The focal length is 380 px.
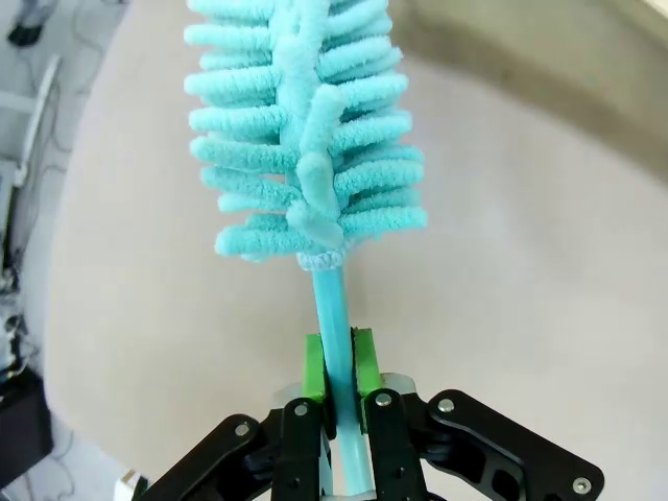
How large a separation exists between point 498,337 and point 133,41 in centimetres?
36.7

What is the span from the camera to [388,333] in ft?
0.81

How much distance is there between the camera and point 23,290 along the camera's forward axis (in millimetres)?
1179

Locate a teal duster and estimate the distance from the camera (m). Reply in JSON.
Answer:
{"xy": [308, 146], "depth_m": 0.094}

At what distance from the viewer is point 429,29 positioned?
21.9cm

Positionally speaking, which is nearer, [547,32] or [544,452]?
[544,452]

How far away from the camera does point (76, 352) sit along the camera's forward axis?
0.28 m

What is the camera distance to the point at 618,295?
227 mm

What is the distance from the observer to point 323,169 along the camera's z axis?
92 mm

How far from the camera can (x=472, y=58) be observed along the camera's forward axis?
22.0 cm

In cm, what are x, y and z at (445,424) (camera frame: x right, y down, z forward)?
(2.7, 4.2, 9.1)

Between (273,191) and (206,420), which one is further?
(206,420)

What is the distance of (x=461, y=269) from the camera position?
236 mm

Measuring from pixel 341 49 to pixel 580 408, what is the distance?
29.0cm

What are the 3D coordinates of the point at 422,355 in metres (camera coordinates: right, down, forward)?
(0.054, 0.060, 0.245)

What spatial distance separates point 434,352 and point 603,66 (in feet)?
0.83

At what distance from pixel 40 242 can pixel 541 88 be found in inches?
63.78

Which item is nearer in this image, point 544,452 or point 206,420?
point 544,452
